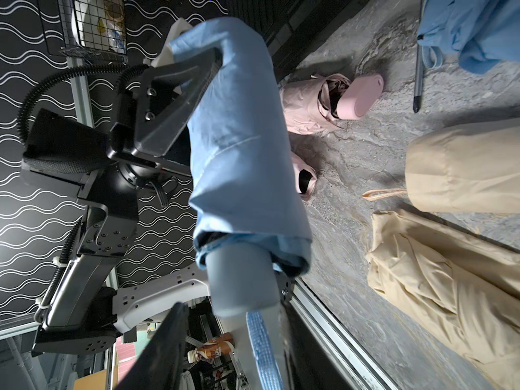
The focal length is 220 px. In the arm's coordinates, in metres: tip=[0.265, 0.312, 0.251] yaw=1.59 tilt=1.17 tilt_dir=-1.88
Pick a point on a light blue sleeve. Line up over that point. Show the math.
Light blue sleeve: pixel (245, 135)
Where the gripper would land: (486, 235)
Error right in the image: about -0.022 m
Error up in the image: about 0.073 m
Image right, in the arm's axes = (cos(yaw), sin(yaw)) = (cos(1.59), sin(1.59)) = (-0.019, 1.000)
Image up, in the arm's axes = (-sin(yaw), cos(yaw)) = (-1.000, -0.019)
Move = error right * image right + error up * image up = -0.022 * (-0.019, 1.000) + 0.073 * (-1.000, -0.019) = (-0.073, -0.023) m
Target = tip + move = (0.265, 0.312) + (-0.073, -0.023) = (0.192, 0.289) m
Length of the move = sqrt((-0.073)^2 + (-0.023)^2) = 0.077 m
Lined up before moving (within 0.02 m)? 0.077 >= 0.02, so no
